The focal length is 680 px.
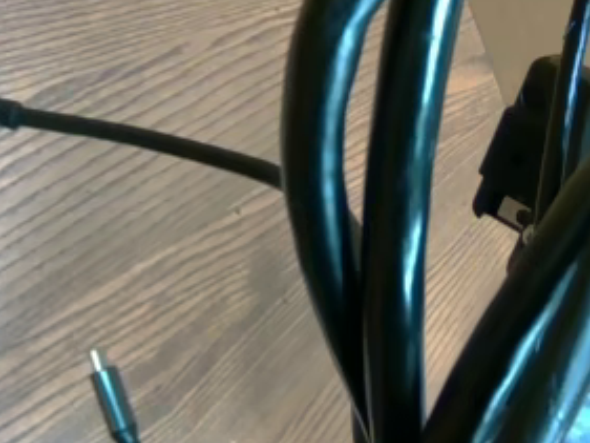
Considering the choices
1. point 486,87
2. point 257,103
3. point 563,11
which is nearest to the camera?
point 257,103

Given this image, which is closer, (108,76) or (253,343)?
(108,76)

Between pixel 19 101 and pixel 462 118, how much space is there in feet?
1.733

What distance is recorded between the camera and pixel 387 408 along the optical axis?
0.262 ft

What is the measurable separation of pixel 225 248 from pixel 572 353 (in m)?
0.450

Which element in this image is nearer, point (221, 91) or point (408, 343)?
point (408, 343)

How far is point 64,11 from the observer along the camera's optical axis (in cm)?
46.0

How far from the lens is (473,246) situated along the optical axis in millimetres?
775

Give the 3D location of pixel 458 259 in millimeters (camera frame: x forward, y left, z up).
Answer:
(746, -184, -42)

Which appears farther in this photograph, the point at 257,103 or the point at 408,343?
the point at 257,103

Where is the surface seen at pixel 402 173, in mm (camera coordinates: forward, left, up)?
(76, -12, 5)

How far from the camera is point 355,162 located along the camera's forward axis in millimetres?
635

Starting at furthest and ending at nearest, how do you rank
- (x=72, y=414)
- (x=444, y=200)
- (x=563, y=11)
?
(x=563, y=11) → (x=444, y=200) → (x=72, y=414)

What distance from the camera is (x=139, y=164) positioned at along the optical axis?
47.8 centimetres

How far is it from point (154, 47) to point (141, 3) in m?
0.031

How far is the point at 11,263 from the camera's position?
40.6 centimetres

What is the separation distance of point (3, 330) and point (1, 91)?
0.445 ft

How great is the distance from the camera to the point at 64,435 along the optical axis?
0.406m

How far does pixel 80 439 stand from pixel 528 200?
11.88 inches

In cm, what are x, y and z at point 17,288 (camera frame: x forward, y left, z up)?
(40.5, 15.0, -3.8)

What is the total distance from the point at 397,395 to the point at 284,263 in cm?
47.3

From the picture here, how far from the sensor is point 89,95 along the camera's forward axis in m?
0.460

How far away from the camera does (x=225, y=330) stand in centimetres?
49.9
